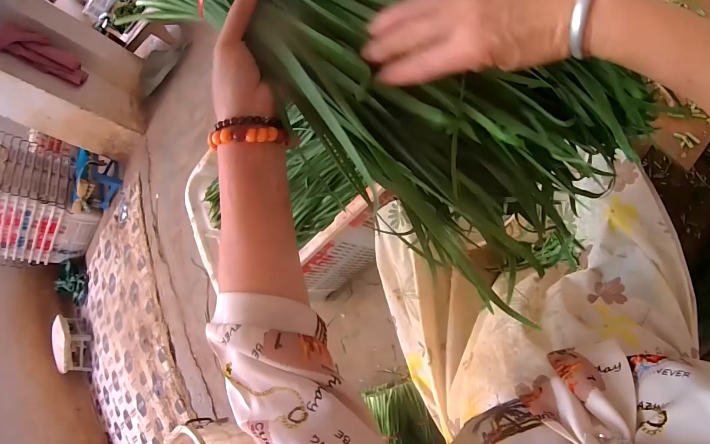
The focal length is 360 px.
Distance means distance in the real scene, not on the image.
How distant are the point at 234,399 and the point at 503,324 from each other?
0.955 feet

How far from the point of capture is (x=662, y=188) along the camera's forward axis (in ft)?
2.317

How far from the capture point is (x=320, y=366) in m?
0.229

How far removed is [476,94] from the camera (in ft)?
0.767

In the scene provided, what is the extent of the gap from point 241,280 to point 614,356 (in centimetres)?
27.2

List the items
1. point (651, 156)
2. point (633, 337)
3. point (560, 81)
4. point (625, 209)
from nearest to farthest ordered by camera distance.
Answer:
1. point (560, 81)
2. point (633, 337)
3. point (625, 209)
4. point (651, 156)

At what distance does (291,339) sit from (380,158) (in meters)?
0.134

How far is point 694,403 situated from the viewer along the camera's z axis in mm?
107

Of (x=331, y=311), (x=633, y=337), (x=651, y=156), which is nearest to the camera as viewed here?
(x=633, y=337)

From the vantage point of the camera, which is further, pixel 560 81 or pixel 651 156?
pixel 651 156

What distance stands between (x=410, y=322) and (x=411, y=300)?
0.104 feet

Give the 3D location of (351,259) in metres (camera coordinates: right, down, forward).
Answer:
(-0.011, 0.095, 0.933)

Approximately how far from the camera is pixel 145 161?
2066 millimetres

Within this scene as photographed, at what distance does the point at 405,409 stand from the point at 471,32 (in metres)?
0.854

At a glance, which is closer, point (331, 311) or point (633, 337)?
point (633, 337)

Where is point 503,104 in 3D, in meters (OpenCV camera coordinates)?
(0.100, -0.086, 0.231)

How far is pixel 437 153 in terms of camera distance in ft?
0.861

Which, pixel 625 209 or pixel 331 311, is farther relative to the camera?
pixel 331 311

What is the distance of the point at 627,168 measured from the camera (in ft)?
1.269

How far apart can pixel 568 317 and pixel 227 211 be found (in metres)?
0.323

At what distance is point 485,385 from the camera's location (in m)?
0.327

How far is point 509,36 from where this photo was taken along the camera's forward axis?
16.0 cm

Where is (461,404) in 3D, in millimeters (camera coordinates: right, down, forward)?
(114, 210, 363)
